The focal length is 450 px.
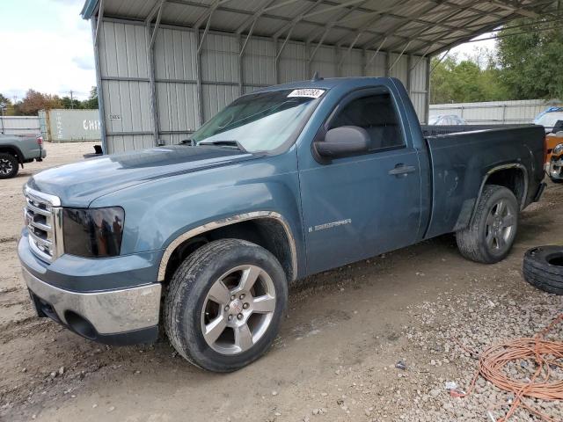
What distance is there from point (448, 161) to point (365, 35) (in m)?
13.7

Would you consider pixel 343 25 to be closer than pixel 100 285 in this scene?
No

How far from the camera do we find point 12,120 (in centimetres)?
3903

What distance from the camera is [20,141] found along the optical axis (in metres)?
14.3

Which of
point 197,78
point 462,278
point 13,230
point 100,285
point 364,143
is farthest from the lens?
point 197,78

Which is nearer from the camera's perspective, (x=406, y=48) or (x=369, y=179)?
(x=369, y=179)

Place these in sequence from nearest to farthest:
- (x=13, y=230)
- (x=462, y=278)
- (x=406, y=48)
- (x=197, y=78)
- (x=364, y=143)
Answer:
(x=364, y=143), (x=462, y=278), (x=13, y=230), (x=197, y=78), (x=406, y=48)

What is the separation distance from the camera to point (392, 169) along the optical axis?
377cm

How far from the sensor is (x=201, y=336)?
2.77 metres

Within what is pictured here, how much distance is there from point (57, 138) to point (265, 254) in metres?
42.9

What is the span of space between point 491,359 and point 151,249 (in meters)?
2.35

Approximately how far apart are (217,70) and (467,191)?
429 inches

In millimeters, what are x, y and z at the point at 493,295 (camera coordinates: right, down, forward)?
(1949, 782, 4188)

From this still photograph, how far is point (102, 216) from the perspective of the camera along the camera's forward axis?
100.0 inches

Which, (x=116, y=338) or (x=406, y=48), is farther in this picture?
(x=406, y=48)

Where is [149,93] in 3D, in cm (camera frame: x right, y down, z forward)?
(-366, -327, 1266)

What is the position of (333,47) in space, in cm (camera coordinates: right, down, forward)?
(192, -601, 1664)

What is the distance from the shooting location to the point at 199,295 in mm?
2725

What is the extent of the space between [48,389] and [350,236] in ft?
7.62

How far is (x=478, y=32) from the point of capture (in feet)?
58.0

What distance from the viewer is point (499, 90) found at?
141ft

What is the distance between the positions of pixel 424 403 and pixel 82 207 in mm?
2277

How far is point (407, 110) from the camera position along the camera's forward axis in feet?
13.4
